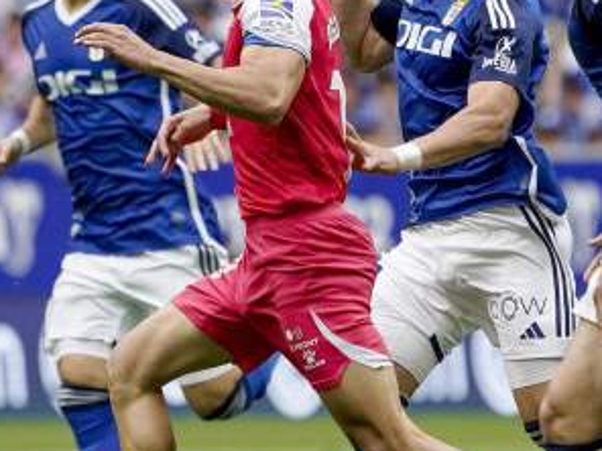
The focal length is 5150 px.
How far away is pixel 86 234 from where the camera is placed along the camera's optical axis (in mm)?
23544

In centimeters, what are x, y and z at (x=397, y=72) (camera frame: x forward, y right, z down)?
(2028, 38, -61)

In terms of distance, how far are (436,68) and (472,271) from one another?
2.59ft

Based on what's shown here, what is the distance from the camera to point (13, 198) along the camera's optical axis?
42.5 meters

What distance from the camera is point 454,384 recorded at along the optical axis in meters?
41.6

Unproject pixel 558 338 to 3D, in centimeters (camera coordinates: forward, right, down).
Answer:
(1940, 97, 43)

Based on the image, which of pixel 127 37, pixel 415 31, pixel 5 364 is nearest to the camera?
pixel 127 37

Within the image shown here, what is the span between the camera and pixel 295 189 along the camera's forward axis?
695 inches

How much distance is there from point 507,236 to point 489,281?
19cm

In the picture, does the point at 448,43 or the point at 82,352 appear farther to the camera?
the point at 82,352

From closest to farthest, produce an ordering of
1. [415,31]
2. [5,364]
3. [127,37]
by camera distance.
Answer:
[127,37] → [415,31] → [5,364]

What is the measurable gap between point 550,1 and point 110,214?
2956 cm

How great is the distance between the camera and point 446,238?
64.8 ft

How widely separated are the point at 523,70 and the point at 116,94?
4.67 m

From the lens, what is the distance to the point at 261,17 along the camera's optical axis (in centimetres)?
1724

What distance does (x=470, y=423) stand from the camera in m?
39.9

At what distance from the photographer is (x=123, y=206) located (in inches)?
922

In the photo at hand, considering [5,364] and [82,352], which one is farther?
[5,364]

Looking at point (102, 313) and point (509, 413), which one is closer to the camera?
point (102, 313)

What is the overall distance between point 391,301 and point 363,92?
2892cm

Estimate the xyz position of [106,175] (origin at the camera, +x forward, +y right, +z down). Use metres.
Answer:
(23.31, -0.88, -0.23)

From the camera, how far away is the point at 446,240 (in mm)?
19742

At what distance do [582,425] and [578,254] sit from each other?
27.8 m
